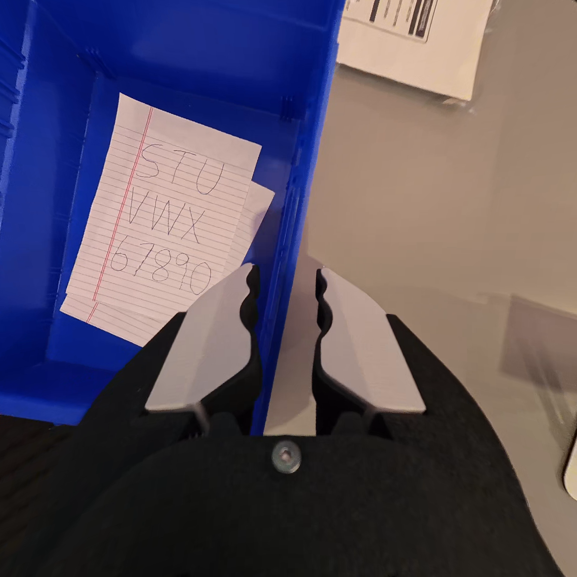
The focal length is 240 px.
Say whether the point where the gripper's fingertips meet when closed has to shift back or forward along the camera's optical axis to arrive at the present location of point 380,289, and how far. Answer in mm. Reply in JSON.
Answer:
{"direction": "forward", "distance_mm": 92}

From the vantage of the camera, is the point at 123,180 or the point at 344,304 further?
the point at 123,180

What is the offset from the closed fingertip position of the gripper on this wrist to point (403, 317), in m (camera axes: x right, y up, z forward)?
(0.113, -0.038, 0.094)

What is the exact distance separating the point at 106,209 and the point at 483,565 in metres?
0.286

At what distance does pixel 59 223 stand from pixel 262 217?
17.3cm

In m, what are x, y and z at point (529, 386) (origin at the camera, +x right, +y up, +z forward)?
(0.275, -0.113, 0.277)

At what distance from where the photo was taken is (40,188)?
0.612 ft

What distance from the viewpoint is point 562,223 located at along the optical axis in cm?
27.0

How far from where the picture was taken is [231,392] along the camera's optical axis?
0.219ft

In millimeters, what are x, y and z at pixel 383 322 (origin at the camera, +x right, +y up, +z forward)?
(35, -12, 89)

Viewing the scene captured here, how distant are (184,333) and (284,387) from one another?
17.4 cm

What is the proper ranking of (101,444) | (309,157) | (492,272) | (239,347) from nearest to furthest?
1. (101,444)
2. (239,347)
3. (309,157)
4. (492,272)

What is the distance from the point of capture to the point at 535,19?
0.856ft

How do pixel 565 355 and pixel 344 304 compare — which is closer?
pixel 344 304

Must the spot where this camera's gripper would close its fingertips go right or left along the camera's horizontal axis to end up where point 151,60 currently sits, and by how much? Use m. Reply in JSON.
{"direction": "left", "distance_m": 0.107}

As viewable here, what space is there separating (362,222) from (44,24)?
0.276 metres

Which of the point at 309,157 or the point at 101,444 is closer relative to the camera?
the point at 101,444

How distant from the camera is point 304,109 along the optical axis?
20.9 centimetres

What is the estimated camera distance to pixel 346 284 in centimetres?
11.0

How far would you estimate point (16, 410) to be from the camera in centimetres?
17.2

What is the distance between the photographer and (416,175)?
23.3cm

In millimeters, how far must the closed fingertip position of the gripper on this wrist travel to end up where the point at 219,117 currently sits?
174

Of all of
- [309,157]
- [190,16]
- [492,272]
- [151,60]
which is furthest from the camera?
[492,272]

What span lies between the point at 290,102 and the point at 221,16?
0.228 feet

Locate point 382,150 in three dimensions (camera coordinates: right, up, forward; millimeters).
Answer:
(90, 131, 230)

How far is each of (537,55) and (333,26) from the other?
0.301 meters

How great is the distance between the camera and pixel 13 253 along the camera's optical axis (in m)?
0.177
